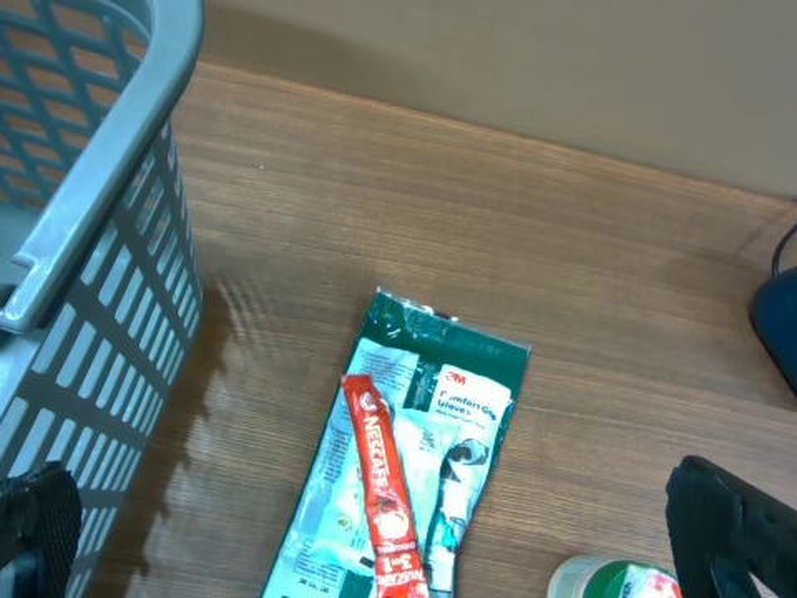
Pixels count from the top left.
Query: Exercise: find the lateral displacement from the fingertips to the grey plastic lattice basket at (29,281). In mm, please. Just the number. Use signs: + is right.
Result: -105
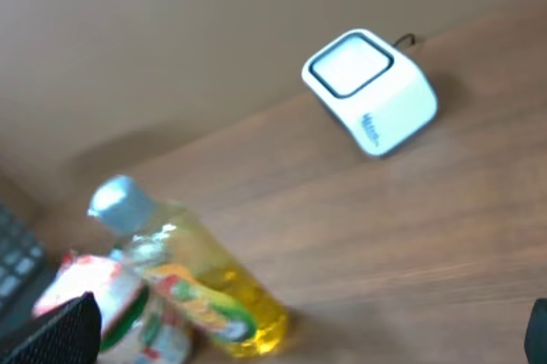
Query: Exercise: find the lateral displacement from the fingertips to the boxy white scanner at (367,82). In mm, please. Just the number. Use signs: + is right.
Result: 51
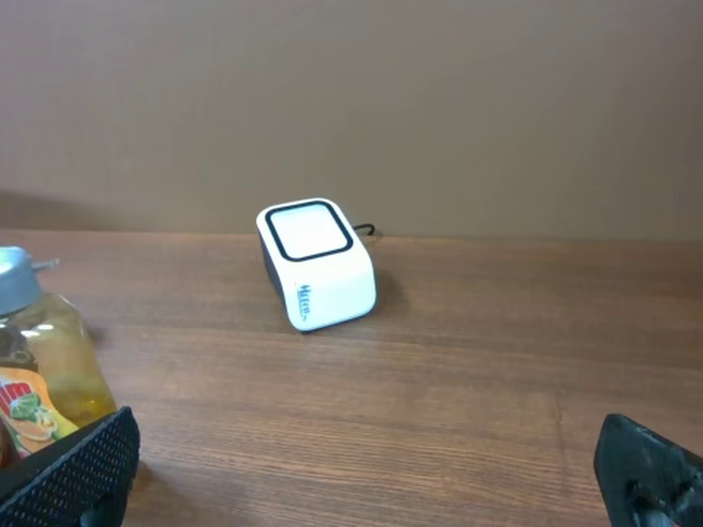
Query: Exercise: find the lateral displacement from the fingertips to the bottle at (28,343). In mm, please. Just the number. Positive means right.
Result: -175
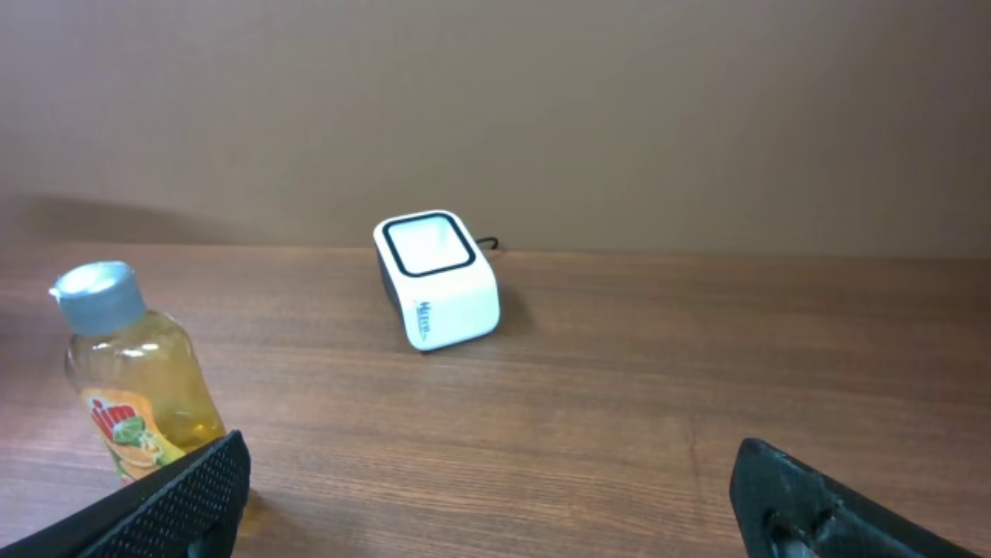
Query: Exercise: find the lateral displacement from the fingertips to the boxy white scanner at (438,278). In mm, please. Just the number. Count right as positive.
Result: -47
